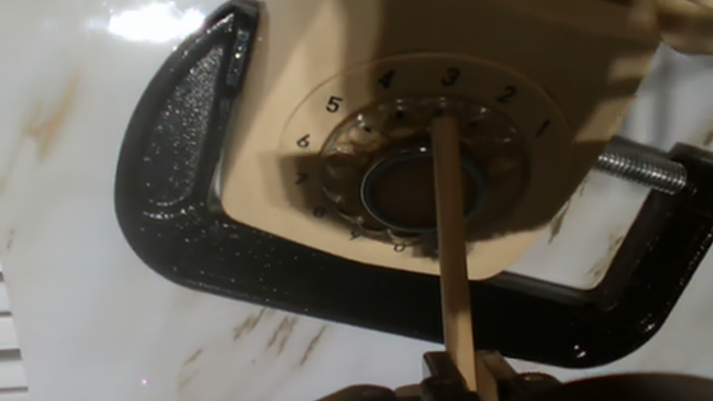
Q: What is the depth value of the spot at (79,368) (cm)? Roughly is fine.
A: around 36 cm
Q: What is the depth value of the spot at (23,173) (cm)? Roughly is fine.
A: around 31 cm
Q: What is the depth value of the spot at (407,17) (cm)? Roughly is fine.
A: around 21 cm
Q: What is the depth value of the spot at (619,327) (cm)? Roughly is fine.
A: around 38 cm
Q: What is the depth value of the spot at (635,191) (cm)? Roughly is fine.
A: around 36 cm
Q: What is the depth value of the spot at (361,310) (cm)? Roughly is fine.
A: around 36 cm
